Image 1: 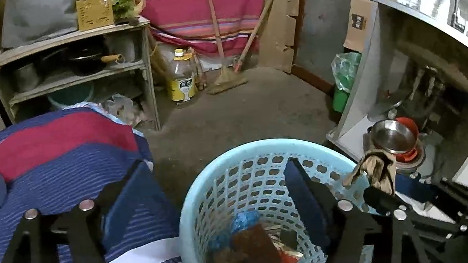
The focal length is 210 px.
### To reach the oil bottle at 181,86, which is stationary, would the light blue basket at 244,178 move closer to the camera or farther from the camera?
farther

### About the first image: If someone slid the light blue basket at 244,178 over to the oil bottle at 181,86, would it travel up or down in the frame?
up

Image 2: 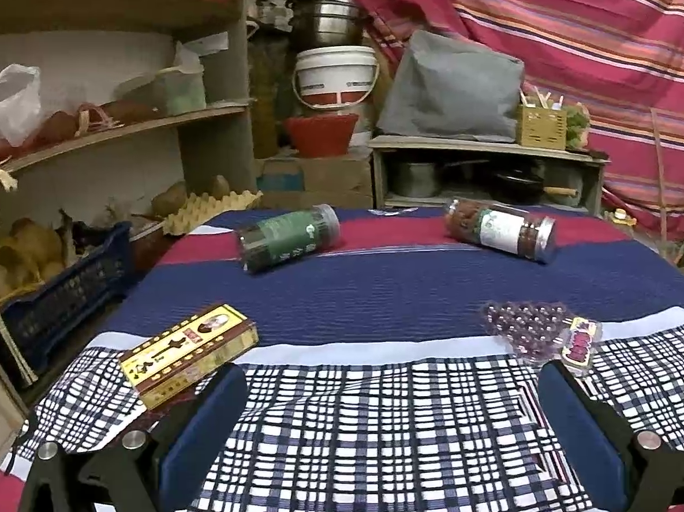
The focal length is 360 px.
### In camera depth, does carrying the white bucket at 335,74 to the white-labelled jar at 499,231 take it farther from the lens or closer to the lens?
closer

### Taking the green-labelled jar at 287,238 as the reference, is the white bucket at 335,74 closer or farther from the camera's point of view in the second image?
farther

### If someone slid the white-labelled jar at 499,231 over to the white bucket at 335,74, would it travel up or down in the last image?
up

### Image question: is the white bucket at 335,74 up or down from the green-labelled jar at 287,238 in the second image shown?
up

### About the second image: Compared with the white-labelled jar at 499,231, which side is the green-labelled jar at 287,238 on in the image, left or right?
left

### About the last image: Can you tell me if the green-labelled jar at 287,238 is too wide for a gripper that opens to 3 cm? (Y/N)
Y

